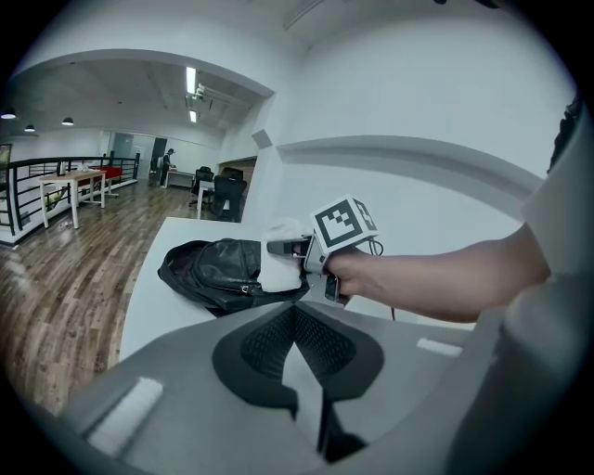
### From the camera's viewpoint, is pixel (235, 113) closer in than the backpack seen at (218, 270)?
Nope.

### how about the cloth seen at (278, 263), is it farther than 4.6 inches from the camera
Yep.

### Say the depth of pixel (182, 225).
I'd estimate 0.565 meters.

